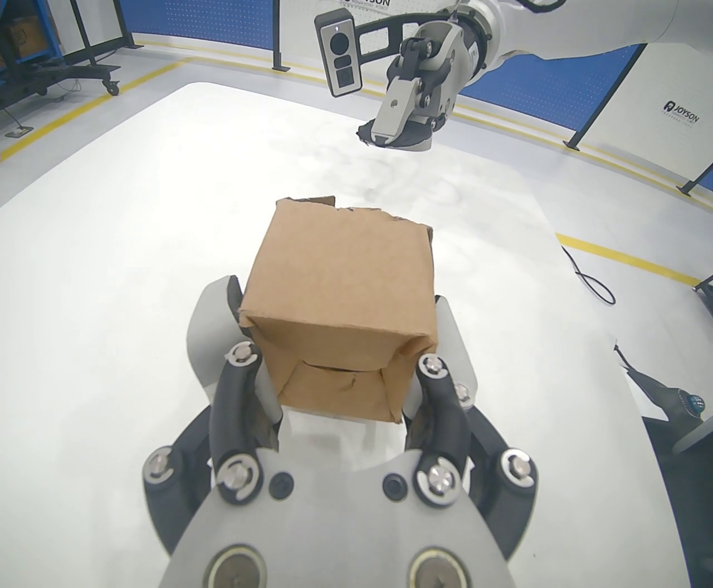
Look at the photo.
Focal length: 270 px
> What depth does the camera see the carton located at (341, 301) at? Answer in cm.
9.2 cm
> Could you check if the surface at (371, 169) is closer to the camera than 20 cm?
nope
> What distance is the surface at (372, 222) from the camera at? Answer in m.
0.115 m
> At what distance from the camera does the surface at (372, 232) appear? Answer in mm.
111 mm
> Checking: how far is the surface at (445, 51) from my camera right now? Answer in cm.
19.2 cm
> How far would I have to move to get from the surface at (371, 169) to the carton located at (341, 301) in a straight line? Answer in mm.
321 mm
